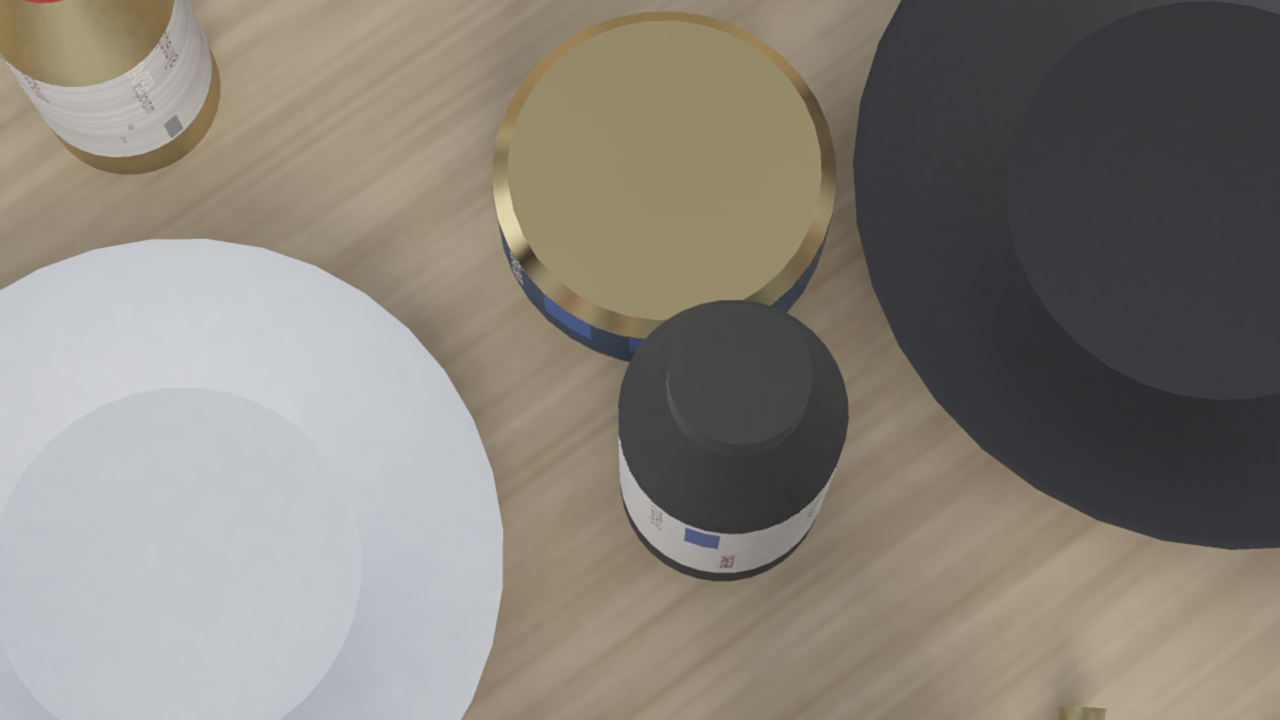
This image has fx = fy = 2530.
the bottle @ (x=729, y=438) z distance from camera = 51.9cm
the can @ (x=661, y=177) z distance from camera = 62.0cm
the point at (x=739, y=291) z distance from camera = 61.3cm
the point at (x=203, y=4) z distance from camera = 66.8cm
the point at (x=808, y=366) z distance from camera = 52.3cm
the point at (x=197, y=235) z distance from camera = 65.3cm
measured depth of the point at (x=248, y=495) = 63.3cm
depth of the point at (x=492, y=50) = 66.5cm
